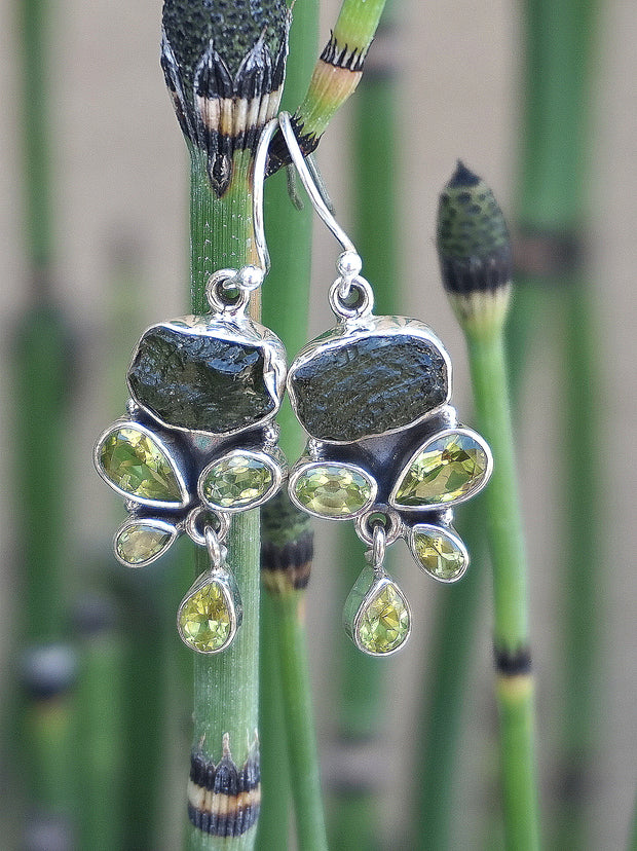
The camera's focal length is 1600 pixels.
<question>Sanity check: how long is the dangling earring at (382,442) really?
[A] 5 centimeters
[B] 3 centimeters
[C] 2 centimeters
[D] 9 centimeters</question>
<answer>[A]</answer>
